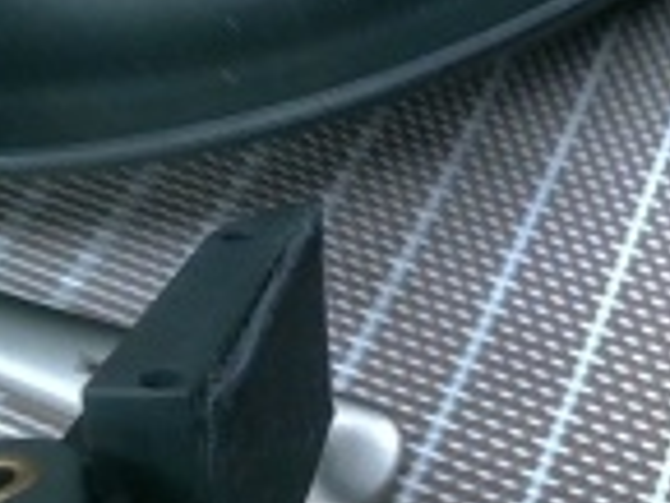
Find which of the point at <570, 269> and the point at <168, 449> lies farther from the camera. the point at <570, 269>
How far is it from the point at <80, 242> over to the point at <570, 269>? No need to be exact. 6 centimeters
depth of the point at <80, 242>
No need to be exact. 14 centimeters
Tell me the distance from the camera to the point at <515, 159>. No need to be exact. 13 centimeters
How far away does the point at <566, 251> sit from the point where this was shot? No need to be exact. 12 centimeters
